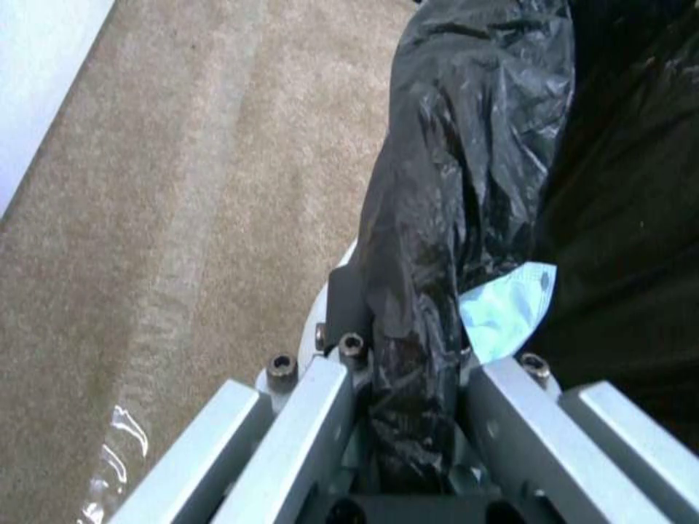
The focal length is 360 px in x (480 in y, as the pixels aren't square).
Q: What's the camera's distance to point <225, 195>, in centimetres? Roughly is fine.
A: Roughly 48 cm.
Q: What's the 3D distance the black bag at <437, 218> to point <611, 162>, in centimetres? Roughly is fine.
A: Roughly 15 cm.
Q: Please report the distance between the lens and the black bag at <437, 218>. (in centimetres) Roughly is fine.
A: Roughly 10 cm.
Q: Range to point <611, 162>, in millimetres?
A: Roughly 188 mm.
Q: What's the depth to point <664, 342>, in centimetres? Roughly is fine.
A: Roughly 18 cm.
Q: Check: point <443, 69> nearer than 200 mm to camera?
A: Yes.
